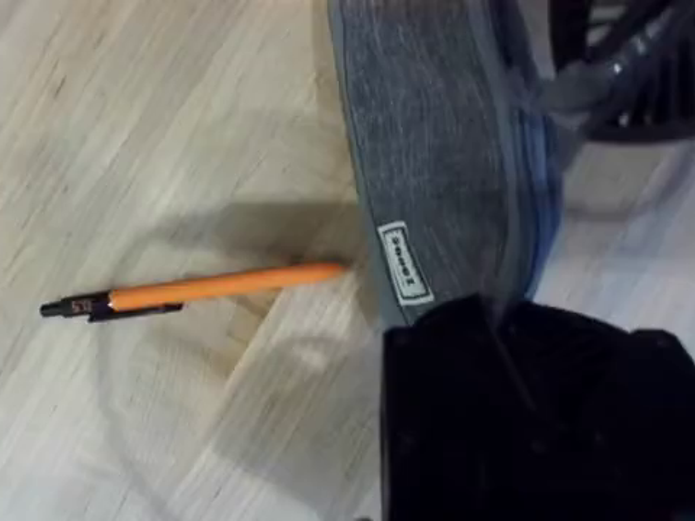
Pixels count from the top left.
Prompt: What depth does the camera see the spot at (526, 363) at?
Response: approx. 15.3cm

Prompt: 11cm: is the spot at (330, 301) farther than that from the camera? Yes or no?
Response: yes

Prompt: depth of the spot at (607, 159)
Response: approx. 27.9cm

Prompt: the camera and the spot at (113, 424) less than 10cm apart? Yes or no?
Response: no

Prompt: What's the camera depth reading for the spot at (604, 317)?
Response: approx. 27.7cm

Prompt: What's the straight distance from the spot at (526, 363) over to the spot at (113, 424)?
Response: approx. 20.9cm

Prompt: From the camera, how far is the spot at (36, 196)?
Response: approx. 26.7cm

